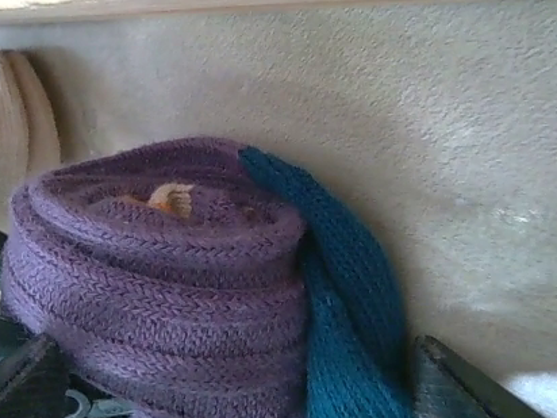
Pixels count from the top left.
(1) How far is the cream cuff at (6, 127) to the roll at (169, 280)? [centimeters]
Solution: About 10.3 centimeters.
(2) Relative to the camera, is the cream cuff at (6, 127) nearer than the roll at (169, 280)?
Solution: no
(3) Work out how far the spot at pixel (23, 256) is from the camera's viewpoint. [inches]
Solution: 3.4 inches or so.
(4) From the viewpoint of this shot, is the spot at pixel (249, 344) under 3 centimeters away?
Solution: no
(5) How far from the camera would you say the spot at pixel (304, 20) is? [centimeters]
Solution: 9.7 centimeters from the camera.
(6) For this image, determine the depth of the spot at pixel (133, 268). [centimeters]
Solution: Close to 8.1 centimeters.
